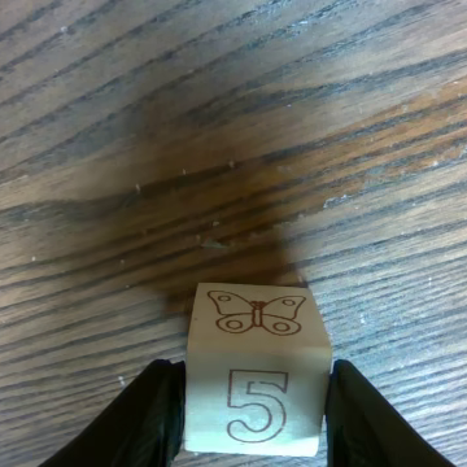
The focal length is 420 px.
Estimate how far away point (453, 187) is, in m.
0.106
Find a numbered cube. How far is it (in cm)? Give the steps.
Location: (258, 361)
Edges: (187, 367), (328, 373)
Size in pixels = √((328 - 187)² + (373 - 367)²) = 141 px
True size ≈ 2.9 cm
Distance from the camera = focal length · true size / size in pixels = 420 · 2.9 / 141 = 8.6 cm
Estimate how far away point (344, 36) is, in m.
0.095
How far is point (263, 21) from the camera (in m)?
0.094
